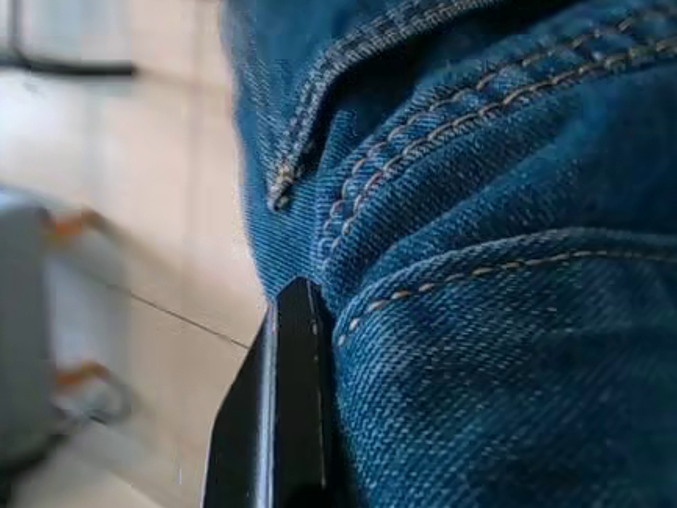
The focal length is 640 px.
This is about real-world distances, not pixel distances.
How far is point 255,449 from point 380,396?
0.049 feet

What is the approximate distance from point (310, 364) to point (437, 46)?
60mm

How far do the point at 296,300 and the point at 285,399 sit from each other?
21 millimetres

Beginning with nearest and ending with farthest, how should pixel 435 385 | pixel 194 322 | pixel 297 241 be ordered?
1. pixel 435 385
2. pixel 297 241
3. pixel 194 322

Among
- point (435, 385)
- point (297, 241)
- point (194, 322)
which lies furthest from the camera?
point (194, 322)

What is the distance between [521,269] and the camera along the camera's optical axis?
0.242 ft

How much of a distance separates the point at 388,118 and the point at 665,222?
0.04 metres

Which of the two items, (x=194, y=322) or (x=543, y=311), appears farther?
(x=194, y=322)

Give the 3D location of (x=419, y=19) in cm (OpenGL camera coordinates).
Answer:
(1.4, 4.0, -10.8)

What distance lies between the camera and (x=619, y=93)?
81 mm

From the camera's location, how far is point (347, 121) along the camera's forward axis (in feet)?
0.34

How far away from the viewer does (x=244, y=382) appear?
0.08 m

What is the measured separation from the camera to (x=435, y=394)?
0.224ft

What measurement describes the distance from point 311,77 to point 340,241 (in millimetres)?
35

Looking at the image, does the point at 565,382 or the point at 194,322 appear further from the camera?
the point at 194,322

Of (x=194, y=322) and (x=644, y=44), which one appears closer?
(x=644, y=44)

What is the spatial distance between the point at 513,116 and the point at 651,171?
0.75 inches

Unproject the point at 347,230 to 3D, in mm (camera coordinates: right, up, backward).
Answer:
(1, 3, -89)

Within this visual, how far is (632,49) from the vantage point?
87 millimetres

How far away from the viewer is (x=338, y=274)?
3.54 inches

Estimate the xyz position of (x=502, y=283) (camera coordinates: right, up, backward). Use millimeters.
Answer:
(18, -3, -73)

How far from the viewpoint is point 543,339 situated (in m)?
0.07

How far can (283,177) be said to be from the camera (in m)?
0.11
